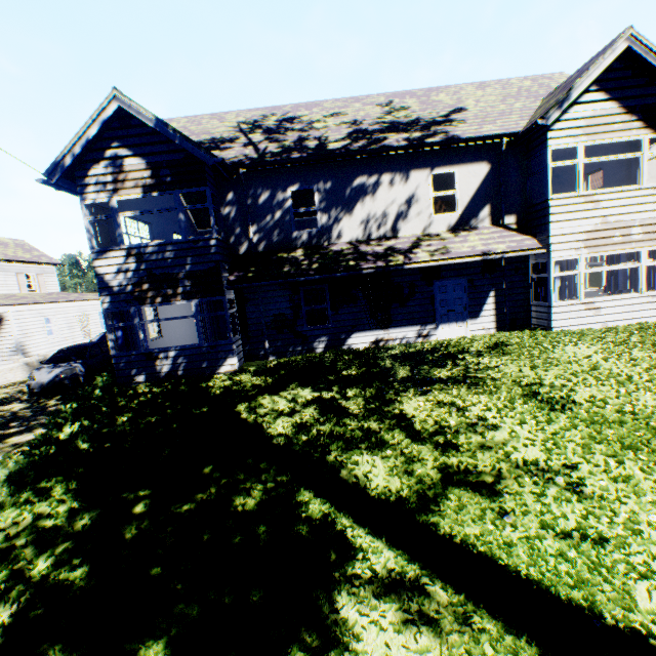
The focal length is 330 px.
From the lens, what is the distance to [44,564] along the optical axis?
14.1 feet

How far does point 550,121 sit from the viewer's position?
9844mm

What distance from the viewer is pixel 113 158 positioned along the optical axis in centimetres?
1035

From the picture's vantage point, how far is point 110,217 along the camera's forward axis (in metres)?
10.6

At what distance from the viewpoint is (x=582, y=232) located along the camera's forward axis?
10.8 m

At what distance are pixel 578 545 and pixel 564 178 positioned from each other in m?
17.5

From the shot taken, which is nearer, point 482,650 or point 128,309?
point 482,650

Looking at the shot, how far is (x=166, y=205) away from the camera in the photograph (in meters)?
17.3

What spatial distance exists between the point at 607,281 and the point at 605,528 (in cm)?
1354

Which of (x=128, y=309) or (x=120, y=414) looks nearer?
(x=120, y=414)

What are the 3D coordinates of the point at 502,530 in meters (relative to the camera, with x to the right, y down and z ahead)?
(2.16, 2.50, 4.05)

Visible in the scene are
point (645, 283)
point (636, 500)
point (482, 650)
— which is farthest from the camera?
point (645, 283)

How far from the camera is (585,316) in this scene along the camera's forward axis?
11.2 metres

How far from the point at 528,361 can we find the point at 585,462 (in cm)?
454

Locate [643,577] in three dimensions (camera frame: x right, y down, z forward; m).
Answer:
(3.29, 2.61, 3.42)

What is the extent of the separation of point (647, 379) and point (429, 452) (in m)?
5.63

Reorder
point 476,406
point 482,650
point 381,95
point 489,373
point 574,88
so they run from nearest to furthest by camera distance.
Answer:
point 482,650 → point 476,406 → point 489,373 → point 574,88 → point 381,95

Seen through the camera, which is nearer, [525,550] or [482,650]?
[482,650]

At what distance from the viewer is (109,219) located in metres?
11.7

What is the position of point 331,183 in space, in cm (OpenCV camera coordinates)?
(13, -510, 1161)

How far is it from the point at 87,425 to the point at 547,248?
1411 cm

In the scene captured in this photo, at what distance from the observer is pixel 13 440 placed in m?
8.51

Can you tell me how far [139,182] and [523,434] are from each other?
12379 millimetres
